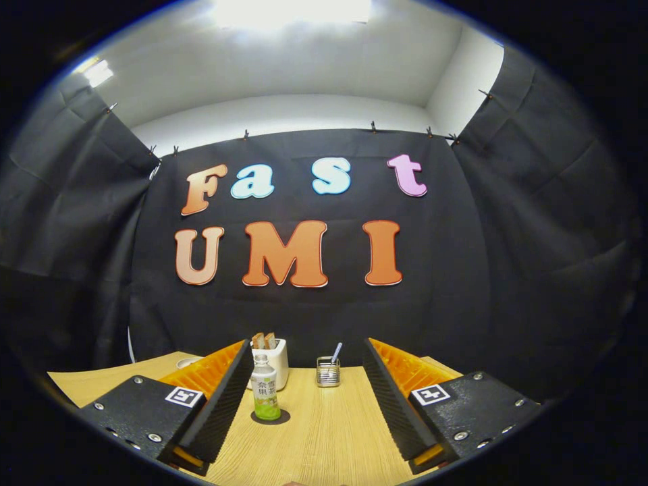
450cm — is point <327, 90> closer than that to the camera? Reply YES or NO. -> YES.
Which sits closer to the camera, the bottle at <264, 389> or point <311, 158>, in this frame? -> The bottle at <264, 389>.
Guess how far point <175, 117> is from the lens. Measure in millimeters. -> 2289mm.
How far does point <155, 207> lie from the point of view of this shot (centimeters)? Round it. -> 116cm.
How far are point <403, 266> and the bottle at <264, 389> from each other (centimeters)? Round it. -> 72cm.
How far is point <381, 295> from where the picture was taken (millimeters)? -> 824mm.
